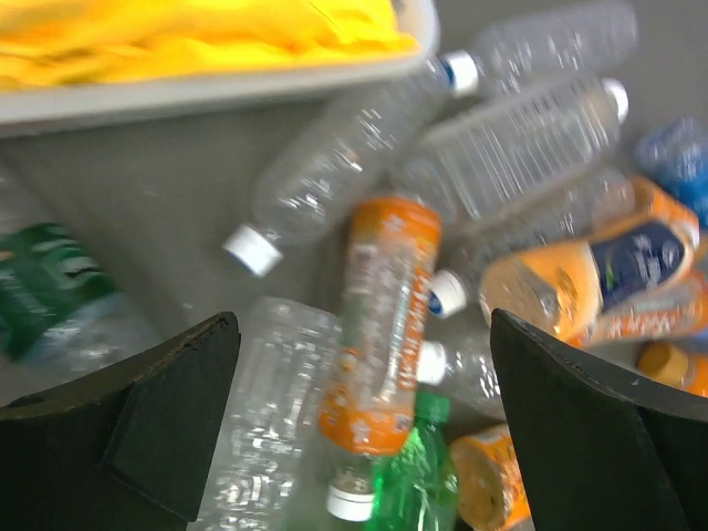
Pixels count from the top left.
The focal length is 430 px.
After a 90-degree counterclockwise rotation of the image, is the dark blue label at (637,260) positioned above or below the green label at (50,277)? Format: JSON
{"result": "above"}
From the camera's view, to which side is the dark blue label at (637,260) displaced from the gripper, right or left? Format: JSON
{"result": "right"}
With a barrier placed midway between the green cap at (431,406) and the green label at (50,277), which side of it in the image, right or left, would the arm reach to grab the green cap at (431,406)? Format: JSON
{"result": "right"}
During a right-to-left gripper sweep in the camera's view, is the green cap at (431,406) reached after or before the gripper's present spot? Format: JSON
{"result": "before"}
